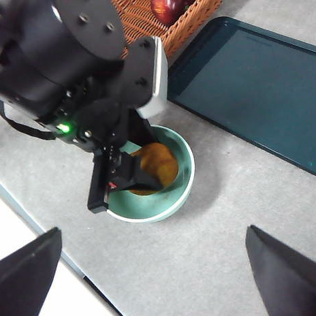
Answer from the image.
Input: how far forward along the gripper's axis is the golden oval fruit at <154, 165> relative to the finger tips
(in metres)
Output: The golden oval fruit at <154, 165>: 0.20m.
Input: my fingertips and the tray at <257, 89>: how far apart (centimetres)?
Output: About 34cm.
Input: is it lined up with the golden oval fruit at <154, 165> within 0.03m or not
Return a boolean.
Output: false
